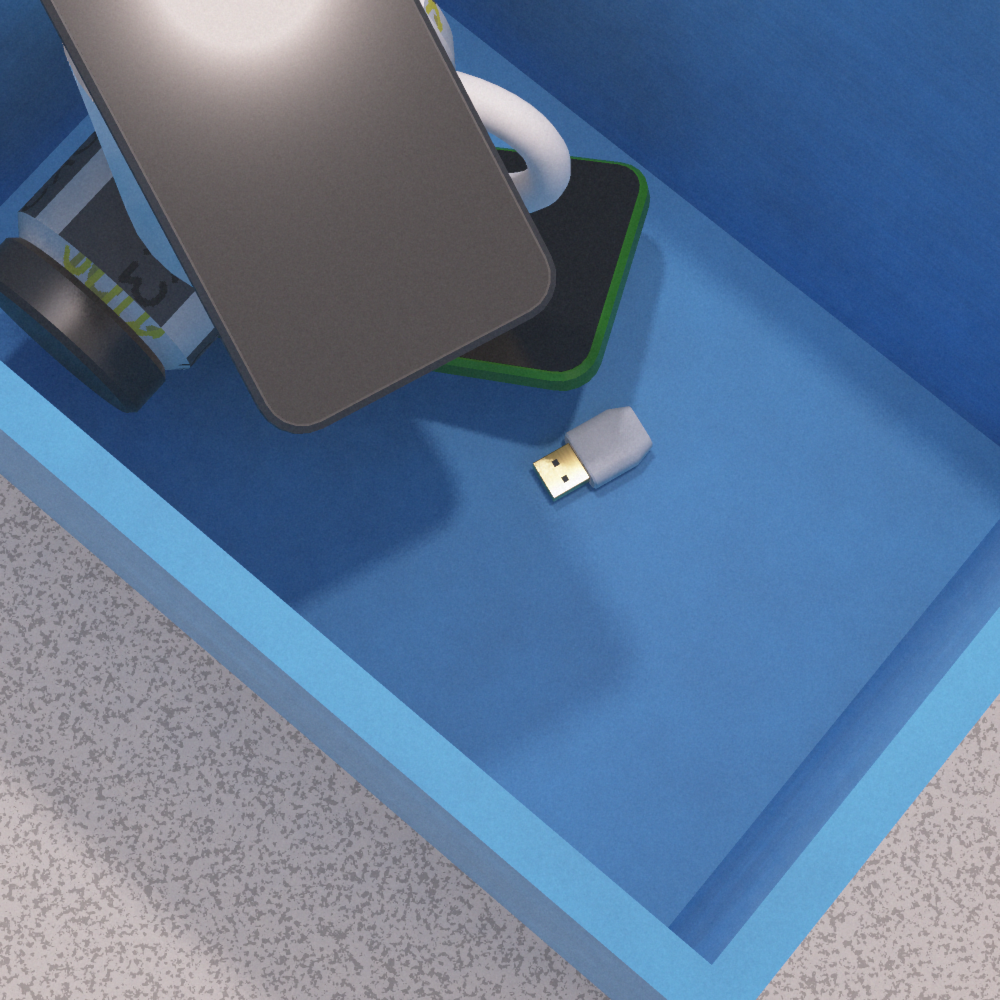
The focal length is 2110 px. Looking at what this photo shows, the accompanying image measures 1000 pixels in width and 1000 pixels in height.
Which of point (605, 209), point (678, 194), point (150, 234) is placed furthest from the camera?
point (678, 194)

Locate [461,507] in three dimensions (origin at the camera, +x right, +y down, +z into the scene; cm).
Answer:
(-1.1, 0.2, 60.1)

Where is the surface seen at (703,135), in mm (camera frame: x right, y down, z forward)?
(55, -99, 573)

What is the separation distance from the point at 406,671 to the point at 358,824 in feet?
0.14

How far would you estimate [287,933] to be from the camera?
0.58m

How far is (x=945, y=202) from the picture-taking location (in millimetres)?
503

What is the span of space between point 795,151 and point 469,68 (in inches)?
5.15

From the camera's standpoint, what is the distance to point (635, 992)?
1.401ft

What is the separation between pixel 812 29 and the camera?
1.573 feet

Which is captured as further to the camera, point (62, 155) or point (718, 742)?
point (62, 155)

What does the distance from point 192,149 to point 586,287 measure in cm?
15.5

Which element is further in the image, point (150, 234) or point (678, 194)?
point (678, 194)

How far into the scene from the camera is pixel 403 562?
597 millimetres

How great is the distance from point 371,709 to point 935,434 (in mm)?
283

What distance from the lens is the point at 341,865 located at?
1.908 ft

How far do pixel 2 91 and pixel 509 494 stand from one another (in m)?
0.18

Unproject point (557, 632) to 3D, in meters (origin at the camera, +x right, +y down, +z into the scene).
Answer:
(0.016, 0.037, 0.593)

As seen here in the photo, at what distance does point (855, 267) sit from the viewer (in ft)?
1.88

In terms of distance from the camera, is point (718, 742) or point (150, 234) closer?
point (150, 234)

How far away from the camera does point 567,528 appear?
1.967ft

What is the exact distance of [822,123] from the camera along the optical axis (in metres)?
0.52

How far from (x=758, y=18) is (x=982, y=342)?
0.11 metres

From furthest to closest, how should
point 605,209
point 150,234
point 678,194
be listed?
1. point 678,194
2. point 605,209
3. point 150,234
